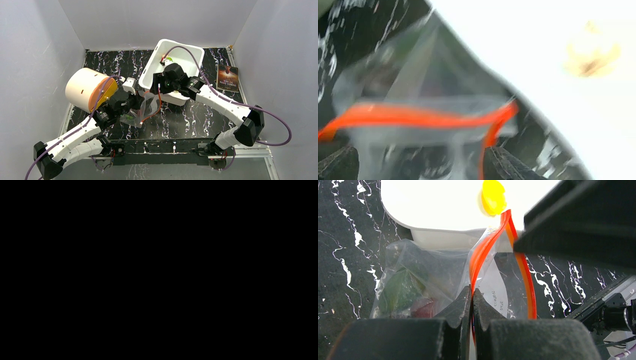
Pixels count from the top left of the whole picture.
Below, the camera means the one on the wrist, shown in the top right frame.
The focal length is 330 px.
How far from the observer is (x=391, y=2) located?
1.326ft

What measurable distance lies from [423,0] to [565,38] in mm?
165

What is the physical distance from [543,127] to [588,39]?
9.9 cm

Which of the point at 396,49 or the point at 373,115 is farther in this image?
the point at 396,49

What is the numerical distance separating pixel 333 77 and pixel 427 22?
0.512 feet

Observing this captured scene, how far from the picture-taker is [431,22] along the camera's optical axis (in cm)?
38.1

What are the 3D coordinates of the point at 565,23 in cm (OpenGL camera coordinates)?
(8.3, 6.3, -33.6)

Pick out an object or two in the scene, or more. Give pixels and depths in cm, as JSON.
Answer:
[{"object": "beige bulb", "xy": [591, 54], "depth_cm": 28.7}]

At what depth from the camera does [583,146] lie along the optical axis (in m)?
0.19

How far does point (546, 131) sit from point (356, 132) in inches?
8.14

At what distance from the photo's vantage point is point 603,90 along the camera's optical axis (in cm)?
32.5

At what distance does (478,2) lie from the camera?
269 mm

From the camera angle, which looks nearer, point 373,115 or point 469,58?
point 373,115

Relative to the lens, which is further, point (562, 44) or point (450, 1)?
point (562, 44)

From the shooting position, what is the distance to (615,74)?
0.32m

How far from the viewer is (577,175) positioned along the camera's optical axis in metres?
0.33

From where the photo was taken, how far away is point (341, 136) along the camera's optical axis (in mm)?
187

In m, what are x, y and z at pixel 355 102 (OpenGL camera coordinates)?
(-0.158, -0.017, -0.417)
